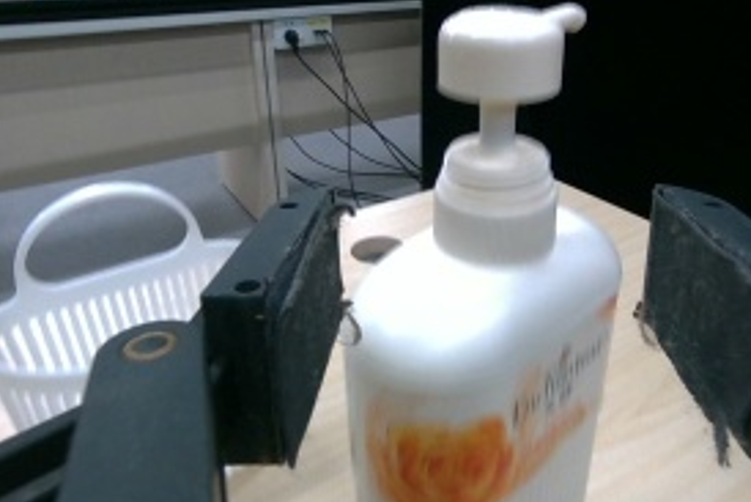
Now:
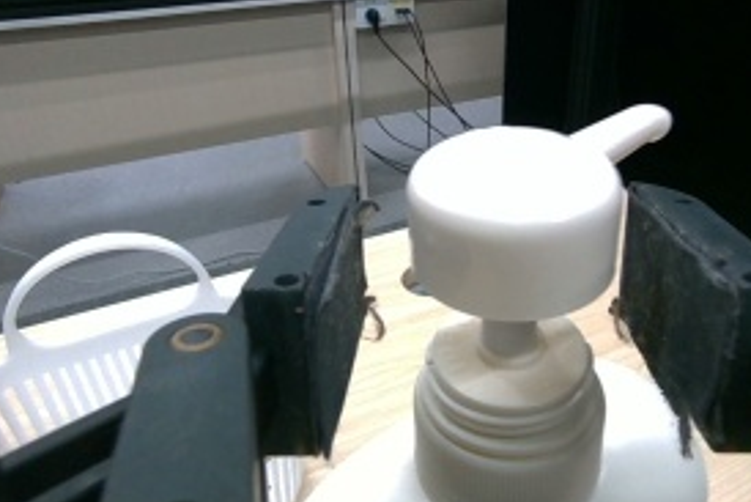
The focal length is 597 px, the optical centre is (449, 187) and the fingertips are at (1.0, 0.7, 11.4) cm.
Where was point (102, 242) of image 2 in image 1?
[96, 192]
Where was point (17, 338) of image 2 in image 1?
[23, 280]
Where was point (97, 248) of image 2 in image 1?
[93, 196]
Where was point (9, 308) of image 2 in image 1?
[18, 256]
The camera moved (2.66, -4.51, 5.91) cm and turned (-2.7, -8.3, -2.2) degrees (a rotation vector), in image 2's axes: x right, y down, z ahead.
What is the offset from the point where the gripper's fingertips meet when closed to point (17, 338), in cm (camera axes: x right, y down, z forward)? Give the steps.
In image 1: (23, 280)
Lens distortion: small
With the camera's turn undone = (23, 280) rotated by (2.7, 8.3, 2.2) degrees = (141, 231)
Parallax in x = 141 - 17 = 124 px
Pixels from centre = 141 - 449 = -308 px
Depth = (focal length * move right - pixels from centre * move ahead) / parallax = (597 * 2.66 - (-308) * 5.91) / 124 = (1588.02 - (-1820.28)) / 124 = 3408.3 / 124 = 27.5 cm
Right of the camera ≈ -20.1 cm
Down from the camera ≈ 7.1 cm
Offset = (right, down, depth) - fingertips = (-20.1, 7.1, 27.5) - (1.0, 0.7, 11.4) = (-21.1, 6.4, 16.1) cm
Between the fingers? no
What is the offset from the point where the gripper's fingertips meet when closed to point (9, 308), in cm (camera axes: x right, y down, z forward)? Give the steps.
In image 1: (18, 256)
Lens distortion: small
With the camera's turn undone = (18, 256) rotated by (2.7, 8.3, 2.2) degrees = (138, 209)
Parallax in x = 138 - 9 = 129 px
Pixels from centre = 138 - 449 = -311 px
Depth = (focal length * move right - pixels from centre * move ahead) / parallax = (597 * 2.66 - (-311) * 5.91) / 129 = (1588.02 - (-1838.01)) / 129 = 3426.03 / 129 = 26.6 cm
Right of the camera ≈ -19.8 cm
Down from the camera ≈ 5.5 cm
Offset = (right, down, depth) - fingertips = (-19.8, 5.5, 26.6) - (1.0, 0.7, 11.4) = (-20.8, 4.8, 15.2) cm
Between the fingers? no
